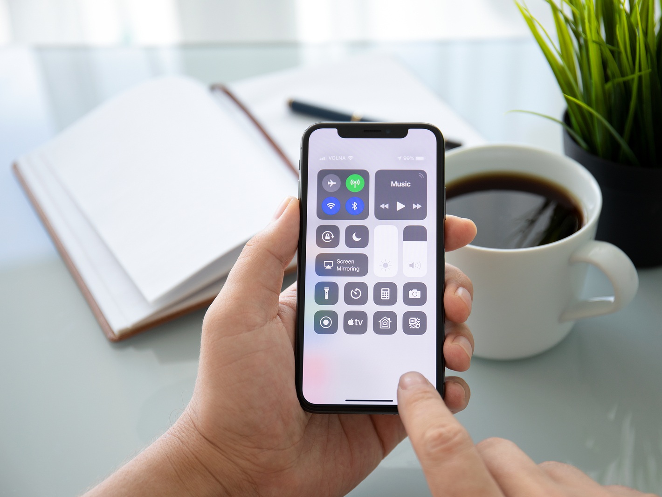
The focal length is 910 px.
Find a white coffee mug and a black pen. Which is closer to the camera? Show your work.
White coffee mug: pixel (538, 272), depth ~ 47.2 cm
Black pen: pixel (342, 116), depth ~ 67.0 cm
Depths: 47.2 < 67.0
Closer: white coffee mug
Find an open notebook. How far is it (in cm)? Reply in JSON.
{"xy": [192, 179], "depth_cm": 58.6}
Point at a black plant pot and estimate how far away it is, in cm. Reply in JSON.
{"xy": [648, 203], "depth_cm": 52.2}
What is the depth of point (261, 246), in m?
0.47
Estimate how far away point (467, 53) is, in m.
0.78
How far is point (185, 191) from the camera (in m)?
0.58
